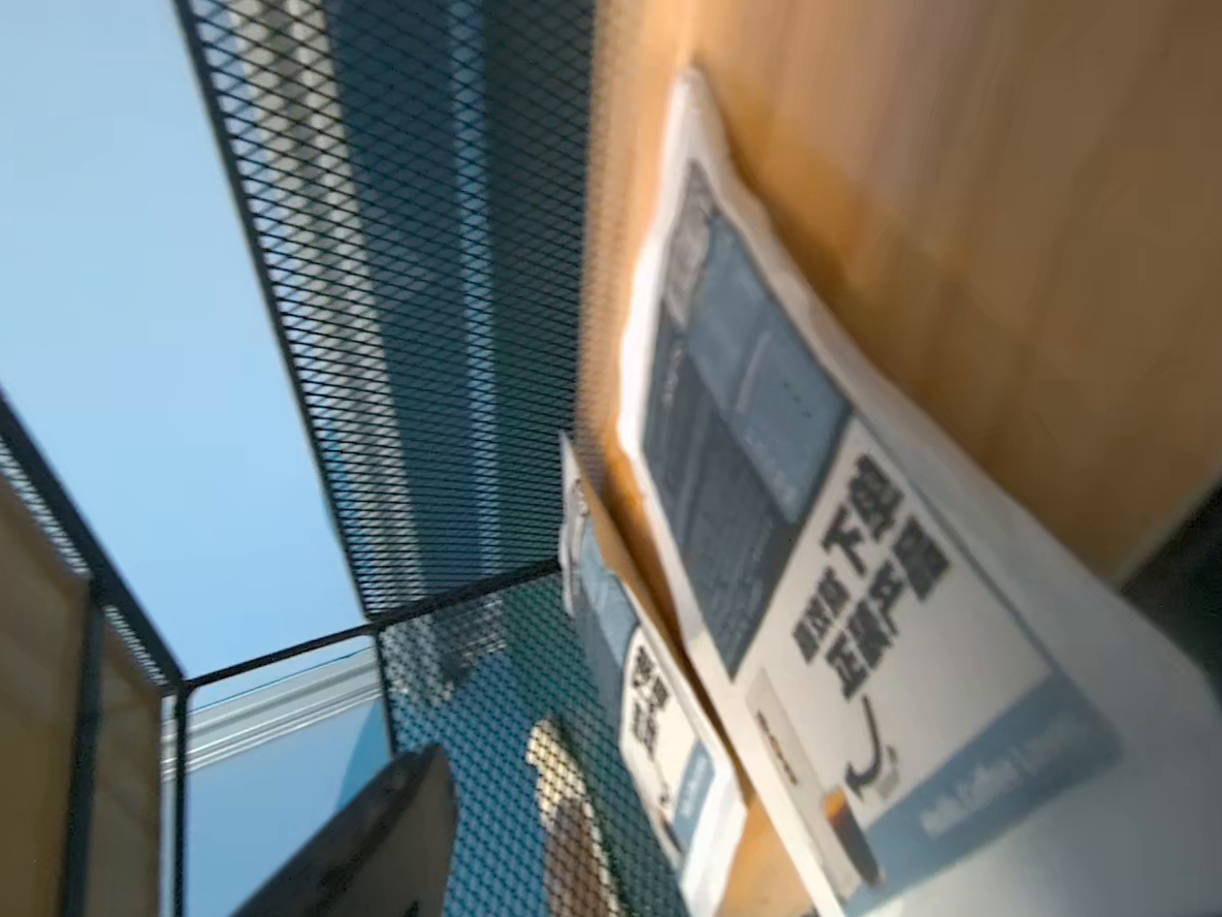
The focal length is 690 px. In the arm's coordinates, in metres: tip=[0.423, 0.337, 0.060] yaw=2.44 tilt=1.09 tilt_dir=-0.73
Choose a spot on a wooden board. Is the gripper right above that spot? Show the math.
Wooden board: pixel (1131, 83)
Going straight down, the gripper lands at: (872, 743)
Error right in the picture ≈ 0.009 m
Error up in the picture ≈ 0.085 m
Picture right, in the arm's axes = (cos(yaw), sin(yaw)) = (cos(2.44), sin(2.44)) = (-0.764, 0.645)
Picture up, in the arm's axes = (-sin(yaw), cos(yaw)) = (-0.645, -0.764)
Move = error right × picture right + error up × picture up = 0.009 × (-0.764, 0.645) + 0.085 × (-0.645, -0.764) = (-0.062, -0.059) m
Goal = tip + move = (0.423, 0.337) + (-0.062, -0.059) = (0.361, 0.278) m
Distance to move = √((-0.062)² + (-0.059)²) = 0.086 m
Lined up (within 0.02 m)? 0.086 ≥ 0.02, so no
